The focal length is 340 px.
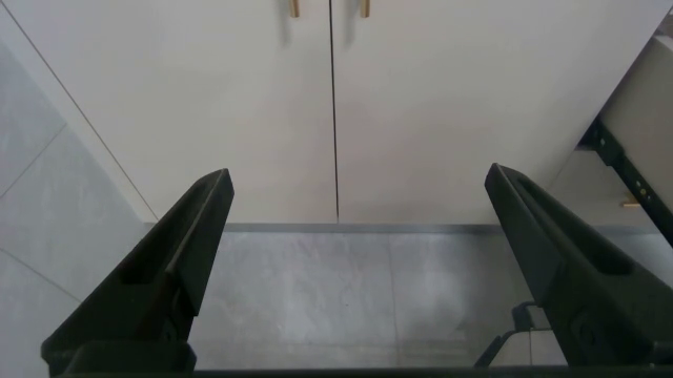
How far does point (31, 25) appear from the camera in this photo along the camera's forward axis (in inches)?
17.03

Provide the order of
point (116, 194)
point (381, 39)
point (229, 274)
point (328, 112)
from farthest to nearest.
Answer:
point (229, 274)
point (116, 194)
point (328, 112)
point (381, 39)

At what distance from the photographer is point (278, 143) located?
0.570 metres

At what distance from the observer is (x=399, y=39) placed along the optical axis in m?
0.432

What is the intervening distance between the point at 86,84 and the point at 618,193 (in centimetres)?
92.4

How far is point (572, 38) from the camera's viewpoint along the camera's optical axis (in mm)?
425

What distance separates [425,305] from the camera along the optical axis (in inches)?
28.28

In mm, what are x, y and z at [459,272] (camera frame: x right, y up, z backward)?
(285, -179, -766)

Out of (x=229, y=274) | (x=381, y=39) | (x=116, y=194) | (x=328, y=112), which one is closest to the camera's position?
(x=381, y=39)

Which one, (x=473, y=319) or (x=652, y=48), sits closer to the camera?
(x=652, y=48)

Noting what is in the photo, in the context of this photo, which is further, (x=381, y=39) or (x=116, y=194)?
(x=116, y=194)

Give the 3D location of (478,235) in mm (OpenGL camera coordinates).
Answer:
(357, -104, -828)

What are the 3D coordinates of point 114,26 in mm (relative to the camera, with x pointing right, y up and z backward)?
(-273, 209, -429)

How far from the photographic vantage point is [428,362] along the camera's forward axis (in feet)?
2.131

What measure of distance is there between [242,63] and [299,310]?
0.497 metres

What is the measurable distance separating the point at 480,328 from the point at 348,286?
279 mm

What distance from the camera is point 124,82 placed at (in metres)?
0.489

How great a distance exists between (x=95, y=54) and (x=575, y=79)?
65.6 centimetres

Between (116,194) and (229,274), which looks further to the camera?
(229,274)

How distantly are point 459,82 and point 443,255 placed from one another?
17.54 inches

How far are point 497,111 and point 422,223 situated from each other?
0.293m

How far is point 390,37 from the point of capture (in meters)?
0.430

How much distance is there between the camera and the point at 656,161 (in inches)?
16.98
